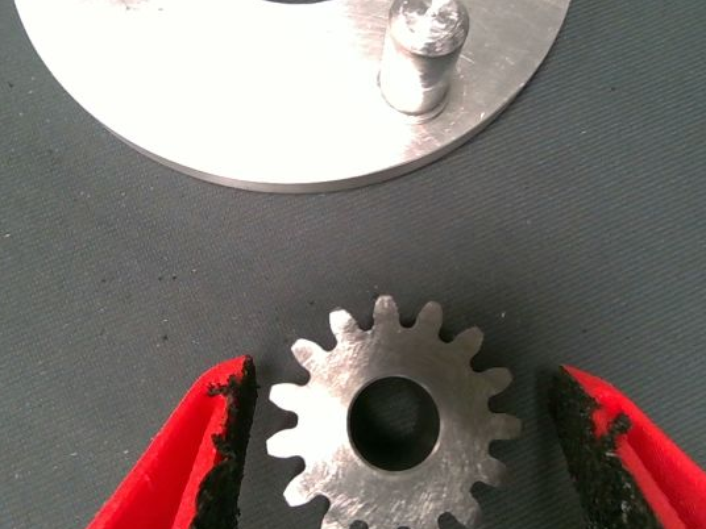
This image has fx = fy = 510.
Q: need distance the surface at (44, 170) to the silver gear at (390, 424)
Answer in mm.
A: About 94 mm
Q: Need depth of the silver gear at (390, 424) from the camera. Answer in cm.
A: About 10.4 cm
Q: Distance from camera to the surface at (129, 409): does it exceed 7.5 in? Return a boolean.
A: False
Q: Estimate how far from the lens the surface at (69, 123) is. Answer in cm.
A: About 11.6 cm
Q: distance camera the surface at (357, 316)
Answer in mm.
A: About 109 mm
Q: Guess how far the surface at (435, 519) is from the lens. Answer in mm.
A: About 80 mm
